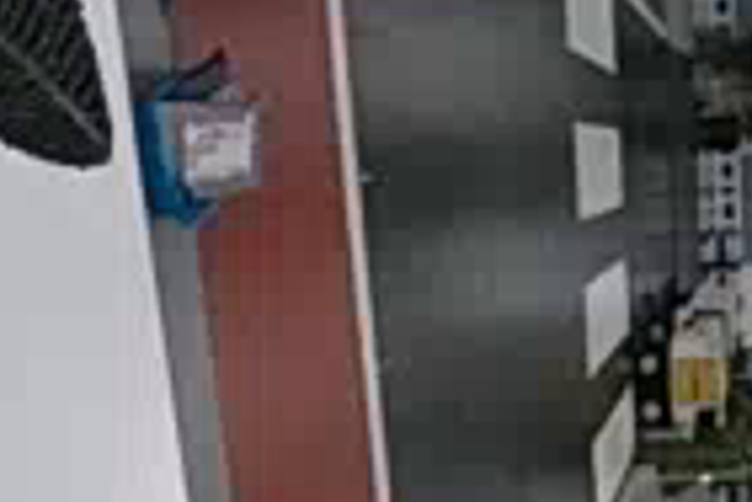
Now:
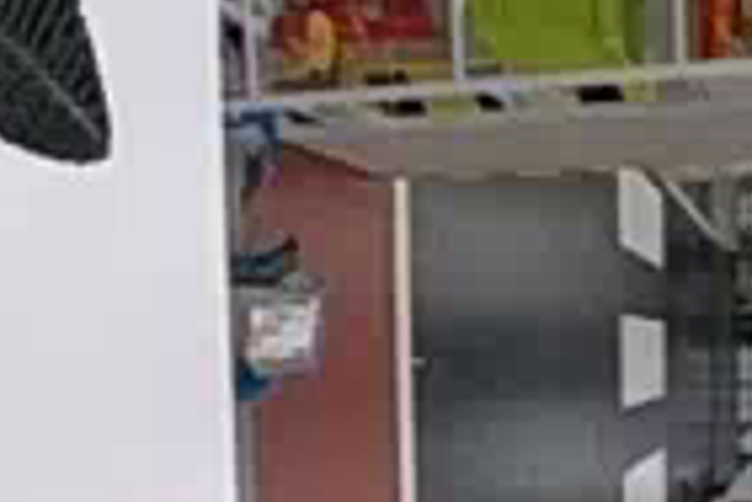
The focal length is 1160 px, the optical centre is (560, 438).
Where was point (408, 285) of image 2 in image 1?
[348, 97]
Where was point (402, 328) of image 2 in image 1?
[346, 143]
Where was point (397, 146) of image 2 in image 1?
out of view
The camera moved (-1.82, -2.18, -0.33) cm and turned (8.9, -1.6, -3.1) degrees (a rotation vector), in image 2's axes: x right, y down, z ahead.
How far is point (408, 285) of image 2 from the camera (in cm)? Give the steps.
Match in image 1: (348, 97)
Lens distortion: small
Without the rotation = (348, 97) rotated by (-8.9, 1.6, 3.1) degrees = (401, 277)
Shift in y = 277 - 285 = -8 px, too small to triangulate
Estimated depth ≈ 326.1 cm
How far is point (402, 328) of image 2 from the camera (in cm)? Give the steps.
Match in image 1: (346, 143)
Lens distortion: small
Without the rotation = (346, 143) rotated by (-8.9, 1.6, 3.1) degrees = (396, 320)
Shift in y = 320 - 328 = -8 px, too small to triangulate
Estimated depth ≈ 322.4 cm
